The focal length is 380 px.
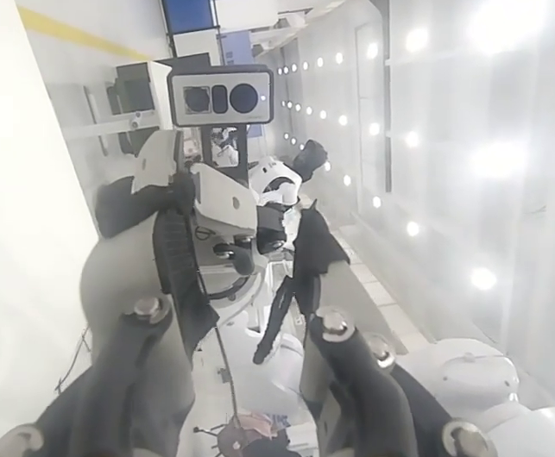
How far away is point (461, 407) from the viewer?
0.49 m

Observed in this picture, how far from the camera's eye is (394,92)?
19.535 feet

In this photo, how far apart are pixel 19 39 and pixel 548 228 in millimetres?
4885

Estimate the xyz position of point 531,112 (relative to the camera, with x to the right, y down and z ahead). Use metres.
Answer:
(2.649, -1.221, 4.254)

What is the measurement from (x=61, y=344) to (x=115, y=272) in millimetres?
490

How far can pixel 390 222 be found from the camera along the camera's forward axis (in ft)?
20.65

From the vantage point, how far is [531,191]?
14.270 ft

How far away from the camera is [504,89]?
14.671ft

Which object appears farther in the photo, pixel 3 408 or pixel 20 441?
pixel 3 408

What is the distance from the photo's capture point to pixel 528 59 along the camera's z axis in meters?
4.22

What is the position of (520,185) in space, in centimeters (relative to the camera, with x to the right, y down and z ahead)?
(264.6, -46.8, 443.4)

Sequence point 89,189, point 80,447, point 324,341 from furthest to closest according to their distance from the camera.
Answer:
point 89,189 → point 324,341 → point 80,447

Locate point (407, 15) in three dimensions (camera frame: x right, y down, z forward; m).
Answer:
(1.801, -2.994, 5.576)

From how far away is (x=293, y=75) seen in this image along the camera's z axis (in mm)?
7143

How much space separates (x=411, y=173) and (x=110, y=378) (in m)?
6.15

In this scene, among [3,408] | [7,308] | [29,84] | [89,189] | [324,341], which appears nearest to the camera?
[324,341]

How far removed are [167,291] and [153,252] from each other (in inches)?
0.54

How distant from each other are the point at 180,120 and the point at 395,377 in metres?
0.21

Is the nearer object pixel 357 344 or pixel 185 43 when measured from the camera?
pixel 357 344

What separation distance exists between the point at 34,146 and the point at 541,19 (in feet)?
16.58

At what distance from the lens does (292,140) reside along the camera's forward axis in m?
6.96

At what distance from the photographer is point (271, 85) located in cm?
24.4

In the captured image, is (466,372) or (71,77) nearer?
(466,372)
